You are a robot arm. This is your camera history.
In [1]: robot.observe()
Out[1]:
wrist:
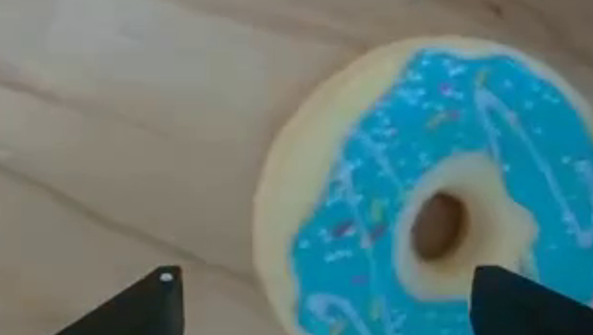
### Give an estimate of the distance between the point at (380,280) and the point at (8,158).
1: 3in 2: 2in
1

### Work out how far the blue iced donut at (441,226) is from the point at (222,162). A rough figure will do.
2in

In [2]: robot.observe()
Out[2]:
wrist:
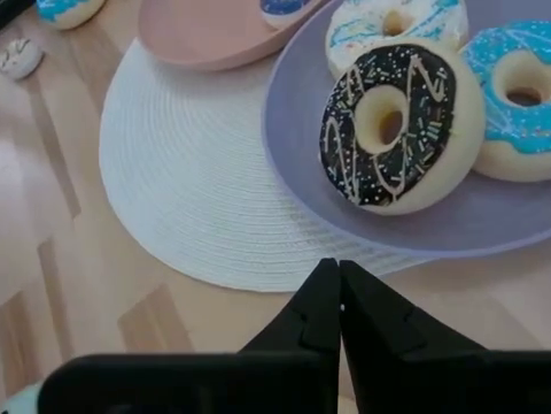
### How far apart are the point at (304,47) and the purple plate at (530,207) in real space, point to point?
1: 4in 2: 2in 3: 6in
3

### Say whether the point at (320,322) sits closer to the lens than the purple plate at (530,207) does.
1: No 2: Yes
2

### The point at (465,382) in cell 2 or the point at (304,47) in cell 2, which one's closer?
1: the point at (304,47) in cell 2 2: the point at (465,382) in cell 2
2

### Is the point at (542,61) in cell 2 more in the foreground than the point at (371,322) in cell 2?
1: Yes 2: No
2

